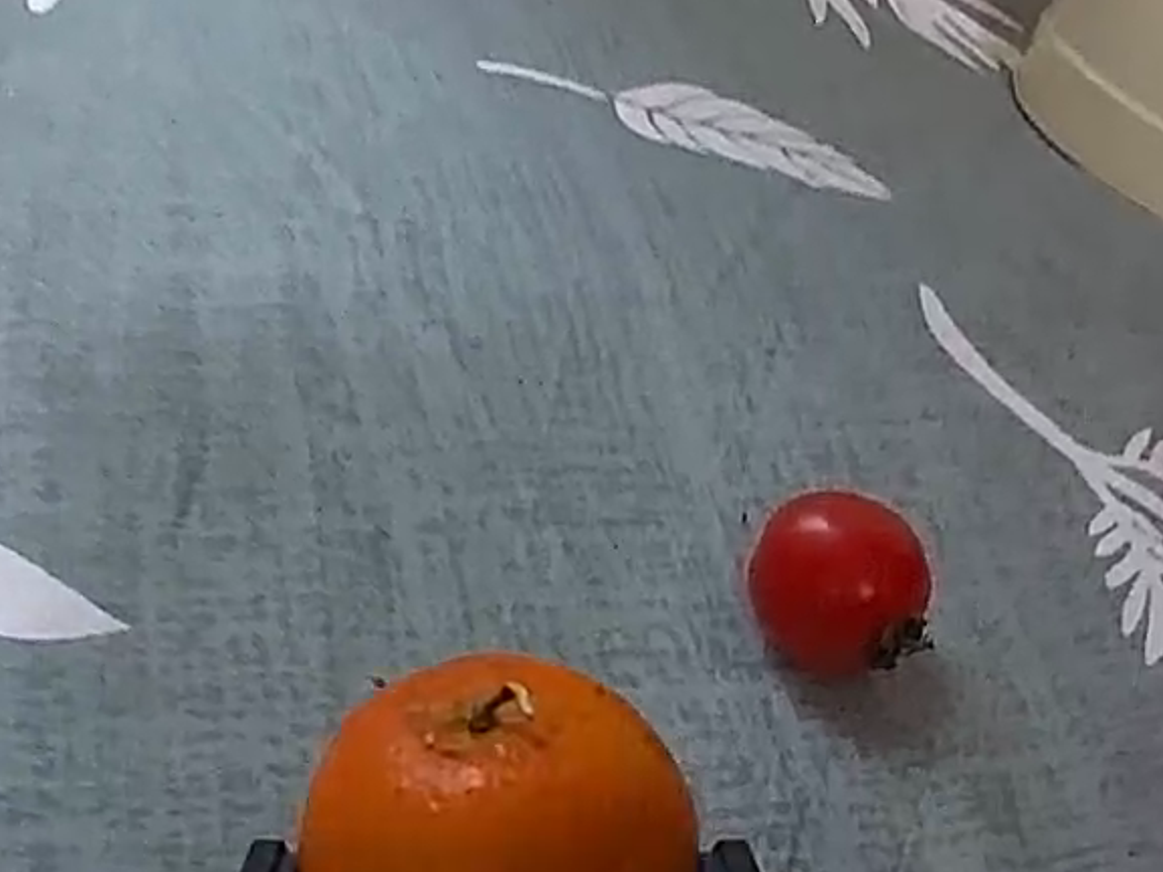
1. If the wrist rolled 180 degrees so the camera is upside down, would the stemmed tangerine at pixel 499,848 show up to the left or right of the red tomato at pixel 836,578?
right
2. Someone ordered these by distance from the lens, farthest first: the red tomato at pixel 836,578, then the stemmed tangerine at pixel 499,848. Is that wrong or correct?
correct
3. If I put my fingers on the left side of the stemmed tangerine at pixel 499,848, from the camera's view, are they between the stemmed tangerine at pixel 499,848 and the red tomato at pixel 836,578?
no
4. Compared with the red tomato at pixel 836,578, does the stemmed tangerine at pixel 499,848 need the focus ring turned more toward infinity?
no
